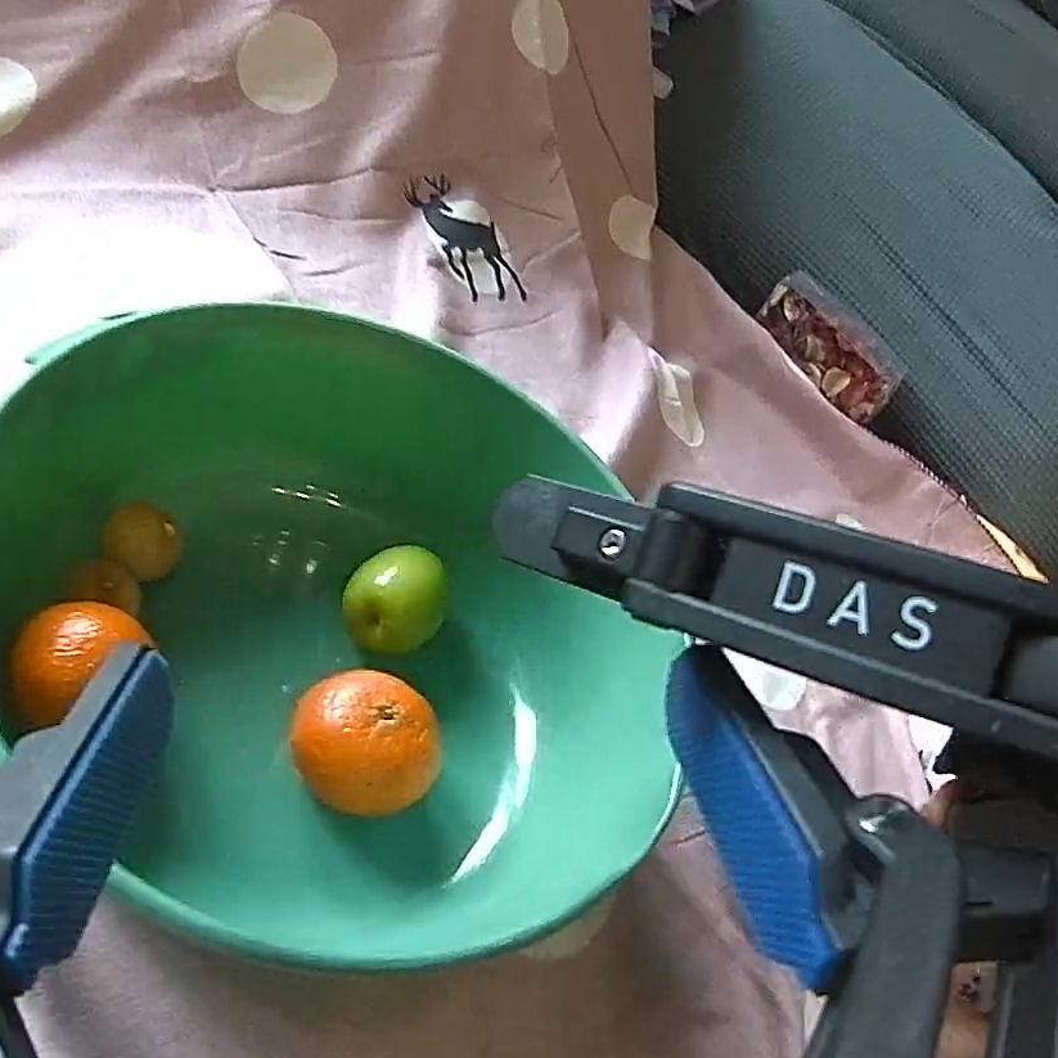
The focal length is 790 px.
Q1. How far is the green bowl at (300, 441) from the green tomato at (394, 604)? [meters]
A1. 0.069 m

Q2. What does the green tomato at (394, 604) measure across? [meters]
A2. 0.035 m

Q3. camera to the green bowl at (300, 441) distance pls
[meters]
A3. 0.280 m

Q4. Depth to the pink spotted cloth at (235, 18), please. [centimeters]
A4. 45.2 cm

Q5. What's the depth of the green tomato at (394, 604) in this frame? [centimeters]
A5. 25.2 cm

